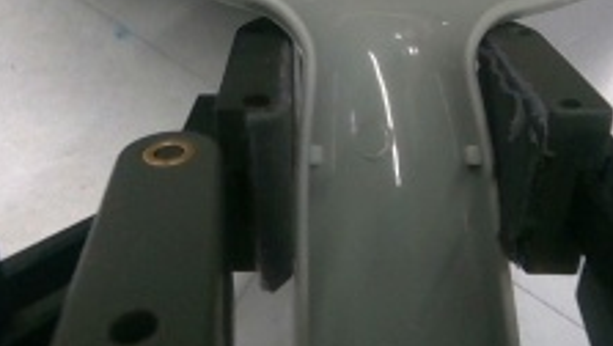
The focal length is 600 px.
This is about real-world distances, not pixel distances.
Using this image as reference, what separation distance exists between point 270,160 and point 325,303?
22mm

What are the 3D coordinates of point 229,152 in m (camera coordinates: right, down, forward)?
(-0.010, -0.003, 0.081)

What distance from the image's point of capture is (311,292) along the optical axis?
8.7 centimetres

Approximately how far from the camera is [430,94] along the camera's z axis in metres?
0.095

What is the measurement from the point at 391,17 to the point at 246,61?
2.8 cm

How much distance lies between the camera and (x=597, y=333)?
0.260 feet

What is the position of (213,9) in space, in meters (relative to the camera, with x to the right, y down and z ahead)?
(-0.019, -0.034, 0.122)

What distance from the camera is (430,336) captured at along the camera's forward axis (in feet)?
0.275

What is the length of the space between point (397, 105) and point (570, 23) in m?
0.065

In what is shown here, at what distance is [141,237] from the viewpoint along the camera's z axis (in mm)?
65

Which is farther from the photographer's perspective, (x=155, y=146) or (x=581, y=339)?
(x=581, y=339)

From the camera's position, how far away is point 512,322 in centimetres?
8.5

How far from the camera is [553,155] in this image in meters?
0.077

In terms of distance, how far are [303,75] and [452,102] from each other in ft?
0.079

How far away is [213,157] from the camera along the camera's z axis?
0.077 metres

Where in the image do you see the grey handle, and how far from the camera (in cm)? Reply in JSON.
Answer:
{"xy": [402, 245], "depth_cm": 8.8}

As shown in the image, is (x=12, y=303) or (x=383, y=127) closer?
(x=12, y=303)
